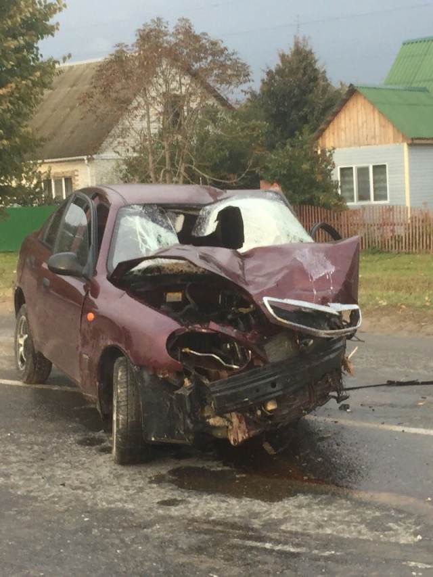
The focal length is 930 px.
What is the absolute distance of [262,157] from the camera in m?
34.5

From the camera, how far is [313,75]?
140ft

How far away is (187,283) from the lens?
6109 mm

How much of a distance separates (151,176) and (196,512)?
24996 millimetres

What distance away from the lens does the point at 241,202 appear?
7328 mm

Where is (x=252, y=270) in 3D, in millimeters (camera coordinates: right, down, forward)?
(219, -113, 5758)

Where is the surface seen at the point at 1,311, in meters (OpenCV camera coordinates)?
(-3.52, 0.38, 15.26)

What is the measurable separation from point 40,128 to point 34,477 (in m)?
34.1

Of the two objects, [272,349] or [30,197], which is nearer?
[272,349]

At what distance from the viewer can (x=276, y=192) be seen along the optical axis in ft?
25.3

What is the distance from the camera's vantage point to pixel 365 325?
11.8 m

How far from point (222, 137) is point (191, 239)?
26.2 metres

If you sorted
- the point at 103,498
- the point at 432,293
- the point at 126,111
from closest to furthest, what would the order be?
the point at 103,498, the point at 432,293, the point at 126,111

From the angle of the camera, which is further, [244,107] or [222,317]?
[244,107]

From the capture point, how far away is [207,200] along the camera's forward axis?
734 centimetres

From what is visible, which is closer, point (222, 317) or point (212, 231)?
point (222, 317)

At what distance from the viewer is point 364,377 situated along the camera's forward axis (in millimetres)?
8586

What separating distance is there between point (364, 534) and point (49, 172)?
1093 inches

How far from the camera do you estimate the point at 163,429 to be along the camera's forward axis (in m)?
5.59

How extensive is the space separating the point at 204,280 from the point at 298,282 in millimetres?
669

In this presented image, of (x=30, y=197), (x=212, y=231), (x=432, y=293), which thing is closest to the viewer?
(x=212, y=231)

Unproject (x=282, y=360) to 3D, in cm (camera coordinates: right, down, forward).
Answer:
(39, 43, 557)

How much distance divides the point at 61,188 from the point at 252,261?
34208mm
